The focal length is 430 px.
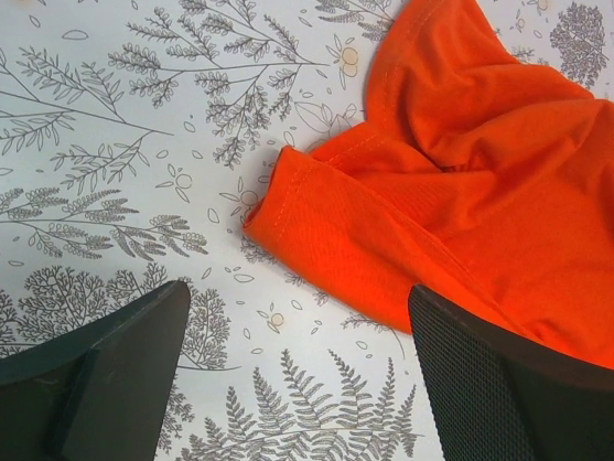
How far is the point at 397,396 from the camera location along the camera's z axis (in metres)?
0.280

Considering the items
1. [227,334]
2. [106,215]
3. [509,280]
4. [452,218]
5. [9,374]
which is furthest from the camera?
[509,280]

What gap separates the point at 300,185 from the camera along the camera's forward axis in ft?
0.772

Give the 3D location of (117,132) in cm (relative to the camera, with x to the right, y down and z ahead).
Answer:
(-9.7, -5.0, 22.0)

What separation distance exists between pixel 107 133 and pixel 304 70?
0.379 ft

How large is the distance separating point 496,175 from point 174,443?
0.254 metres

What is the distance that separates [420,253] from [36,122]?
0.712 feet

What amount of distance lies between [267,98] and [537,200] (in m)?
0.206

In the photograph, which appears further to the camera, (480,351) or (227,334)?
(227,334)

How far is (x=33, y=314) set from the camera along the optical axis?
8.18 inches

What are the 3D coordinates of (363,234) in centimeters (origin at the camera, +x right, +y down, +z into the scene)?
(3.3, 0.2, 25.4)

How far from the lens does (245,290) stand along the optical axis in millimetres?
244

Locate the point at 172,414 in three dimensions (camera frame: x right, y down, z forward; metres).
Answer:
(-0.073, 0.100, 0.231)

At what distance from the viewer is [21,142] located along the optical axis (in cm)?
20.6

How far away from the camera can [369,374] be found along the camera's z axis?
27.3 centimetres

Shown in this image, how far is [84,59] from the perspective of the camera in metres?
0.214

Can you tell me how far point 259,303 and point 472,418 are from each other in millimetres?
166

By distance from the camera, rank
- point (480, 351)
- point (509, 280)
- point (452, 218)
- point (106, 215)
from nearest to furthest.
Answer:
1. point (480, 351)
2. point (106, 215)
3. point (452, 218)
4. point (509, 280)

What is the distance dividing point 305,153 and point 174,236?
0.084m

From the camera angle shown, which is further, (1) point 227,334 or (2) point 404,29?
(2) point 404,29

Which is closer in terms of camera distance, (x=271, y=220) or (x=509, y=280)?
(x=271, y=220)

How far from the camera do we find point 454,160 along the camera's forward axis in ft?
0.882

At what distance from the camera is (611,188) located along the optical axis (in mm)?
321
